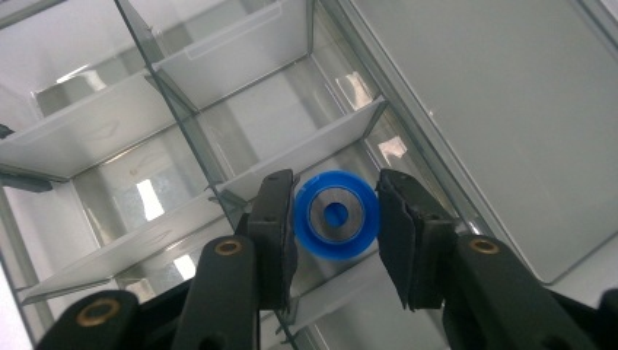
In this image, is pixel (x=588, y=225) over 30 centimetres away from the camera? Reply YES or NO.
NO
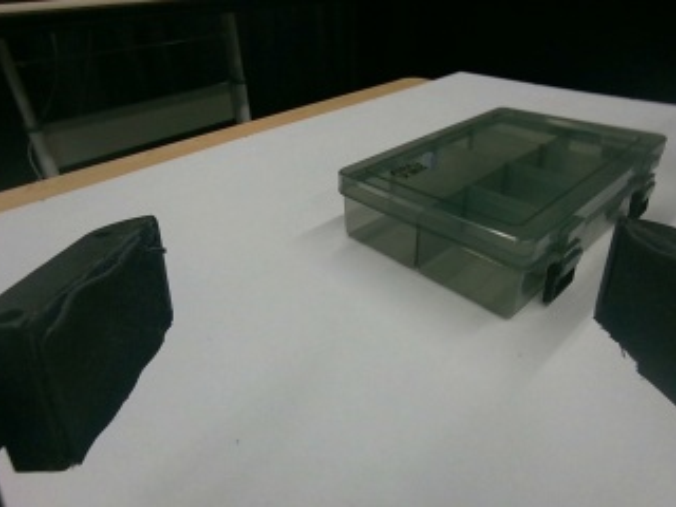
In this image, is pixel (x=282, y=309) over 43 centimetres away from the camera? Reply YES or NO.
NO
